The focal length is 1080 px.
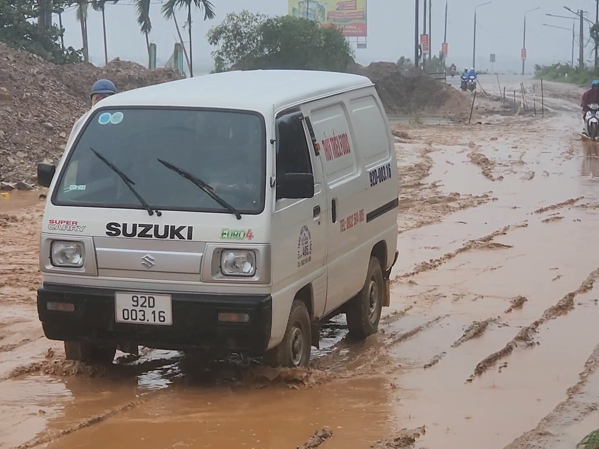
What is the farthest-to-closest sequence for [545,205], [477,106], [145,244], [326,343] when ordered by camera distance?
[477,106], [545,205], [326,343], [145,244]

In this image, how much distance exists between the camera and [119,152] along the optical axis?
6.73 m

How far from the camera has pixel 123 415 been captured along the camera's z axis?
617cm

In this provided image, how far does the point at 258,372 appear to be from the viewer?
6.79m

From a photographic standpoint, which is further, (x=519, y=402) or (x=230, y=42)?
(x=230, y=42)

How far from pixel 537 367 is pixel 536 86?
6000 cm

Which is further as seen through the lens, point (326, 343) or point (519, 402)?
point (326, 343)

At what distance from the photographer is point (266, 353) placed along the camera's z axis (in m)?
6.64

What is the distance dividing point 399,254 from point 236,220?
591cm

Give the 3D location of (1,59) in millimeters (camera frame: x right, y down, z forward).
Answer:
(-6773, -3745, 24661)

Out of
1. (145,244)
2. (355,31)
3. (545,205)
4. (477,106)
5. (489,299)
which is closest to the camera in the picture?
(145,244)

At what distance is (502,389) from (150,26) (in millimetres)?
44315

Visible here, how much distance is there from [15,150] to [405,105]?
88.1 ft

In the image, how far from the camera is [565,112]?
40.2m

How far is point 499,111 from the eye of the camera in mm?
41753

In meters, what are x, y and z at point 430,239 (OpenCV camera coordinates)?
(1.58, 0.19, 13.01)

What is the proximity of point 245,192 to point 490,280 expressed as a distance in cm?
480

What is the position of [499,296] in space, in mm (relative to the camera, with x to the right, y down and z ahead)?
(1836, 658, 9893)

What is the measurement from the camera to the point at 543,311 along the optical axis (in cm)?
920

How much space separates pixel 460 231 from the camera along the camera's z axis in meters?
13.6

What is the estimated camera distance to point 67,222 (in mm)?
6438

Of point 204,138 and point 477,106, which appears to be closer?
point 204,138

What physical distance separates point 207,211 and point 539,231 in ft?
26.3
